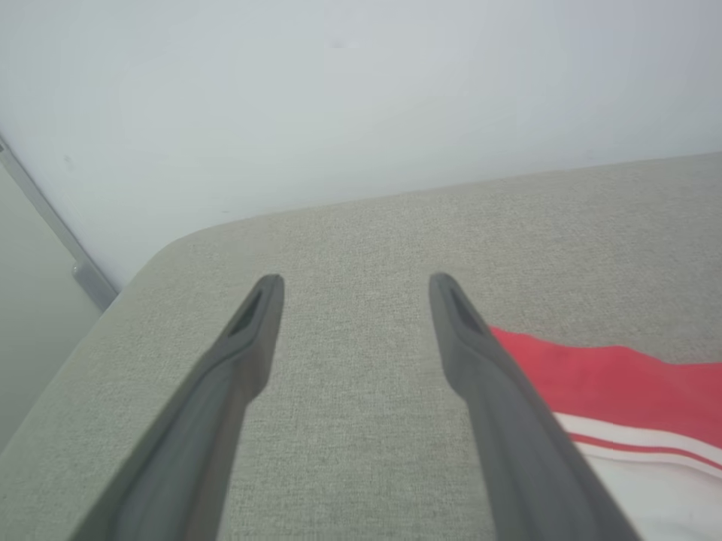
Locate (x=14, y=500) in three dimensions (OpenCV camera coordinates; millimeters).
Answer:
(-246, 164, 255)

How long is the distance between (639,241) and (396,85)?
390 mm

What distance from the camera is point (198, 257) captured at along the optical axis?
45.7cm

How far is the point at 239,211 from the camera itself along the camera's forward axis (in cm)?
70.4

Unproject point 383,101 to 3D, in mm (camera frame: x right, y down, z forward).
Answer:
(35, -258, 550)

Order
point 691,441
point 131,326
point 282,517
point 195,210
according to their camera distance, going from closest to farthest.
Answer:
1. point 691,441
2. point 282,517
3. point 131,326
4. point 195,210

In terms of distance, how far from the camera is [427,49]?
1.641ft

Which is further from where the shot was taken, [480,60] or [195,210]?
[195,210]

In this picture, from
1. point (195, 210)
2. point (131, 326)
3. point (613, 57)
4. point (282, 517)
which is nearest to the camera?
point (282, 517)

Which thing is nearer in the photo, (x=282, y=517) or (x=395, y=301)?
(x=282, y=517)

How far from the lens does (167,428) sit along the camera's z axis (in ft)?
0.205

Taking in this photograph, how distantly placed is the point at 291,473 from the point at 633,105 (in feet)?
2.167

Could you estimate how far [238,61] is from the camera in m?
0.531

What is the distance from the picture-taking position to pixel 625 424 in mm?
180

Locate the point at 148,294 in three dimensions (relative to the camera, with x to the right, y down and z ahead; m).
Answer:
(-0.238, 0.027, 0.417)

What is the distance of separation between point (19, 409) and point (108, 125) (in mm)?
532

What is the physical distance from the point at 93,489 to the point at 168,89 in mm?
551

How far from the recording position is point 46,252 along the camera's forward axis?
2.386 feet

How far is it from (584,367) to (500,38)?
0.471 m

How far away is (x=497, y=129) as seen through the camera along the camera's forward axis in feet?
1.845

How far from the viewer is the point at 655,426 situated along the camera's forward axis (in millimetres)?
176

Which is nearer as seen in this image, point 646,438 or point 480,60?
point 646,438

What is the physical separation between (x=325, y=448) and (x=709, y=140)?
735 mm
